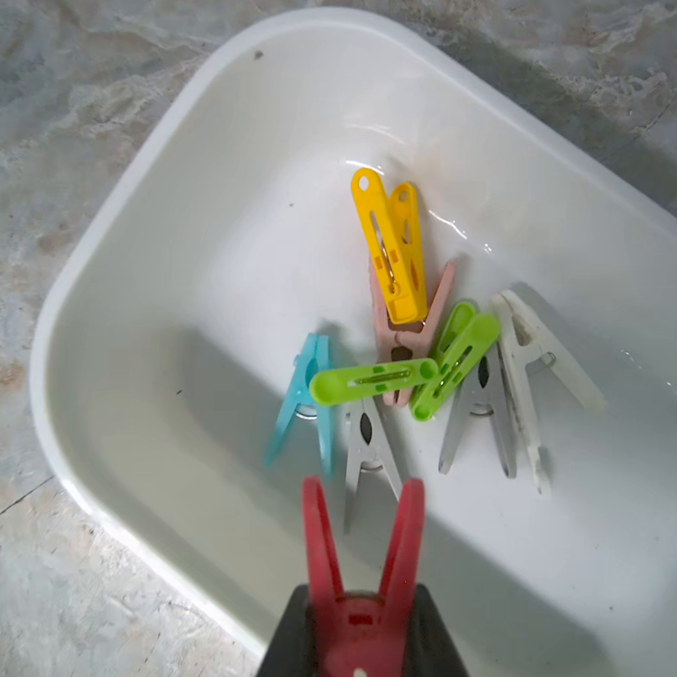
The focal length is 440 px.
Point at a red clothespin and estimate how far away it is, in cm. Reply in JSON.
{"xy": [359, 621], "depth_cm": 8.2}
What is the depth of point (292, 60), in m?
0.142
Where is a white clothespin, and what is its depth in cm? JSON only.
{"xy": [529, 343], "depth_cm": 18.2}
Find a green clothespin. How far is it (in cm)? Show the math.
Position in the image: (350, 384)
Endpoints: (310, 392), (438, 365)
Size in pixels = sqrt((438 - 310)^2 + (392 - 365)^2) = 131 px
True size: about 5.1 cm
Depth = focal length * true size / size in pixels = 440 * 5.1 / 131 = 17.1 cm
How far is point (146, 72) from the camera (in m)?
0.197
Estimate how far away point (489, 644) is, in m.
0.184
